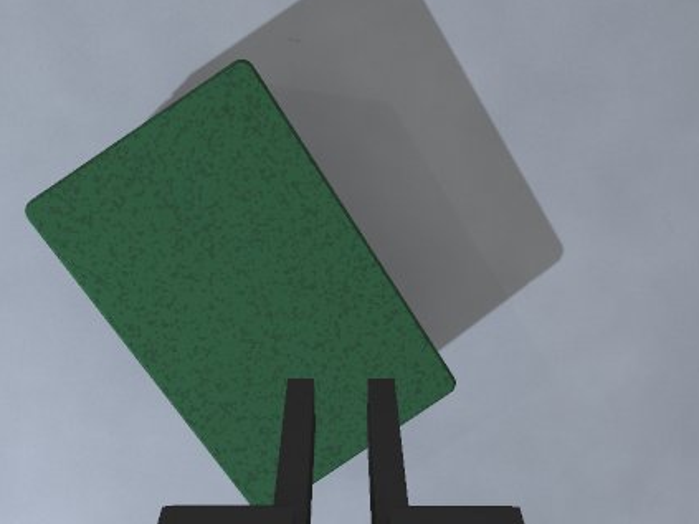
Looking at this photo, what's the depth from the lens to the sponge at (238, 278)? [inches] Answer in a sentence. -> The sponge at (238, 278) is at a depth of 6.4in.
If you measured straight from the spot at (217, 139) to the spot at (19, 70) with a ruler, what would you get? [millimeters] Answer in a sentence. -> Measured point to point, the spot at (217, 139) and the spot at (19, 70) are 70mm apart.
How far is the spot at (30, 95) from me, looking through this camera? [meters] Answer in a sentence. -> The z-distance from the camera to the spot at (30, 95) is 0.182m.
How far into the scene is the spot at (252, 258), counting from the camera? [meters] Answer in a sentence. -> The spot at (252, 258) sits 0.162m from the camera.
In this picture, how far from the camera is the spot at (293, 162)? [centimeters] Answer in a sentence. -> The spot at (293, 162) has a depth from the camera of 16.1cm.
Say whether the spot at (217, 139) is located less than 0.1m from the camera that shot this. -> no
